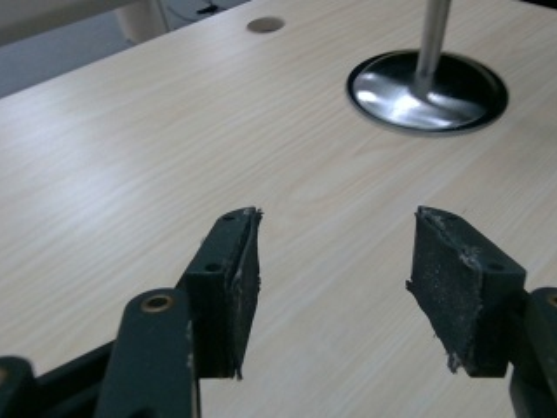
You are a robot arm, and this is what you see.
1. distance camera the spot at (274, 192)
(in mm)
284 millimeters.
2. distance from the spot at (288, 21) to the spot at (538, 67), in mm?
299 millimeters.
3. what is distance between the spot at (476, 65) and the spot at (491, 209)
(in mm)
179 millimeters.
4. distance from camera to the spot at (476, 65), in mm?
353 millimeters.
